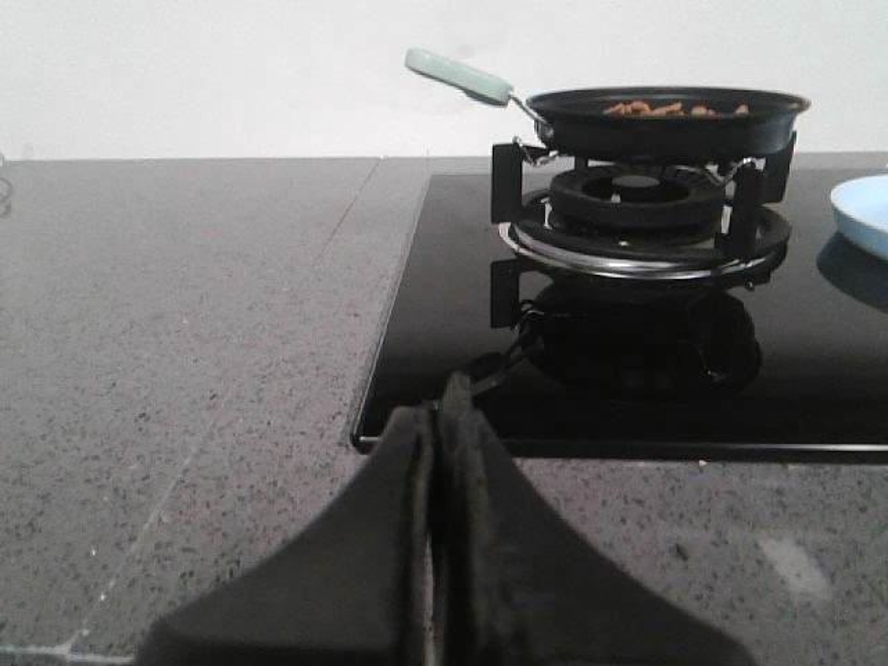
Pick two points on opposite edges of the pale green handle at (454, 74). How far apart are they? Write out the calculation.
Physical span ≈ 6.3 cm
Opposite edges: (407, 55), (510, 97)
Apparent span = √((510 − 407)² + (97 − 55)²) = 111 px
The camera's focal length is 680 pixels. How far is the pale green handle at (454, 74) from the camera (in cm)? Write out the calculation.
Depth = focal length × physical span / apparent span = 680 × 6.3 / 111 = 38.6 cm
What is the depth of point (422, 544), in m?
0.086
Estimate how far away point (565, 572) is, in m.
0.069
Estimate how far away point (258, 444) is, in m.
0.260
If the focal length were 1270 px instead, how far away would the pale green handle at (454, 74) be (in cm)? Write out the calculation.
Depth = focal length × physical span / apparent span = 1270 × 6.3 / 111 = 72.1 cm
